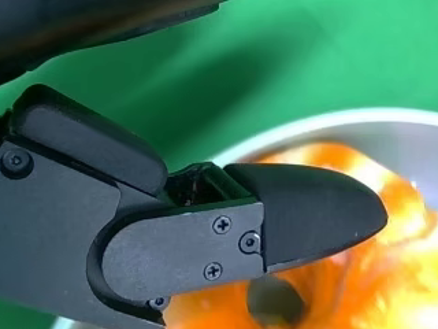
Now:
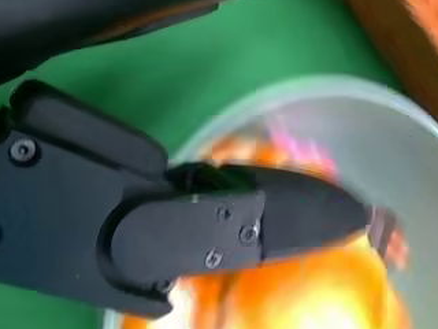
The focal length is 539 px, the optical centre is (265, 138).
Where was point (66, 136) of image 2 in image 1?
on the gripper
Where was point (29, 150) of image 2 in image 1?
on the gripper
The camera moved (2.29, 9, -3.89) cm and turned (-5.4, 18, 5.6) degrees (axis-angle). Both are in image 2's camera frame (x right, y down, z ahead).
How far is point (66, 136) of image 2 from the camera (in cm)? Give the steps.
Same point in image 1: it moves with the camera, so can't triangulate
Depth ≈ 10.3 cm
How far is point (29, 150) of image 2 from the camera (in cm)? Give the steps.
Same point in image 1: it moves with the camera, so can't triangulate
Depth ≈ 9.6 cm
